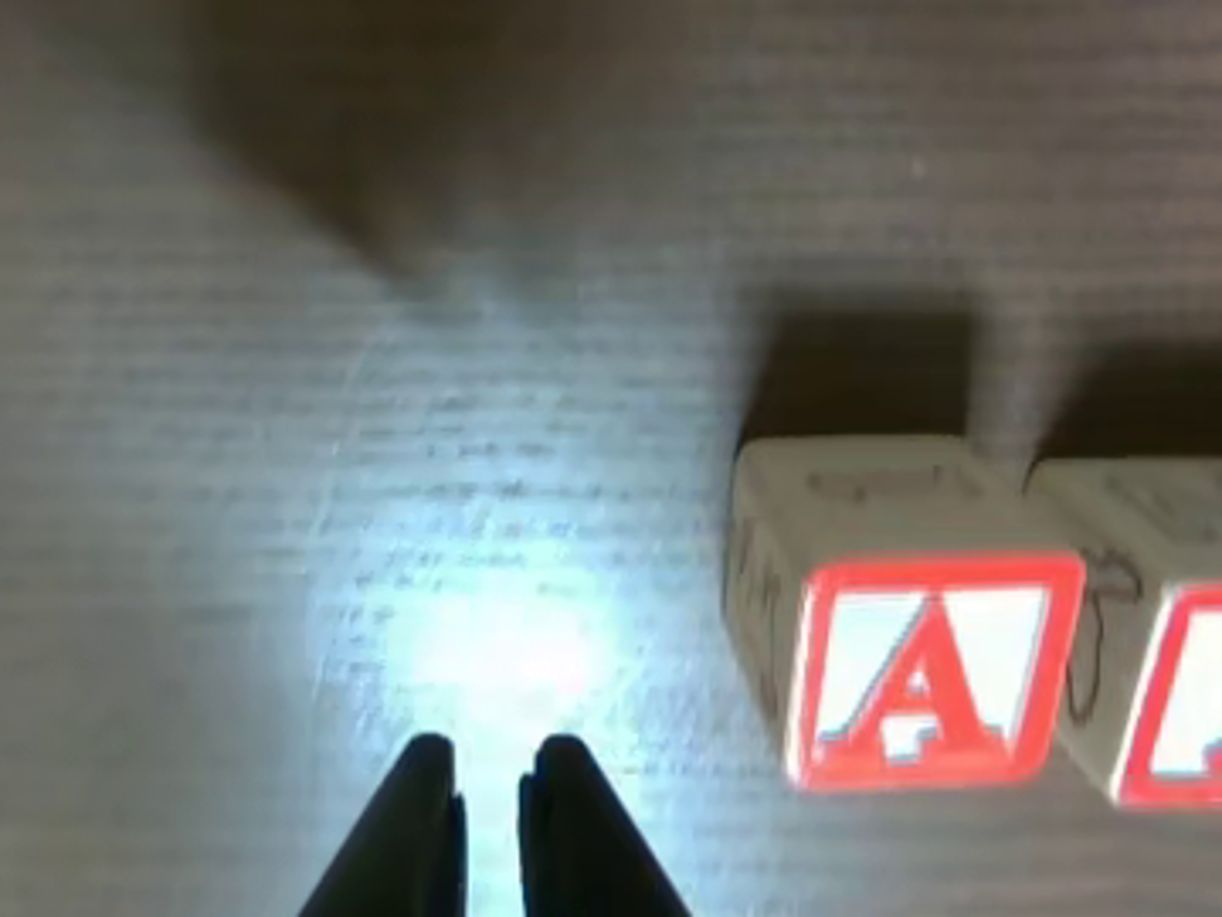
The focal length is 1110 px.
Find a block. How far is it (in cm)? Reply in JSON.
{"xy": [901, 579], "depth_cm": 11.1}
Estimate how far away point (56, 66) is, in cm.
11.8
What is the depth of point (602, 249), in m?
0.127
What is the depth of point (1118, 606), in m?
0.121
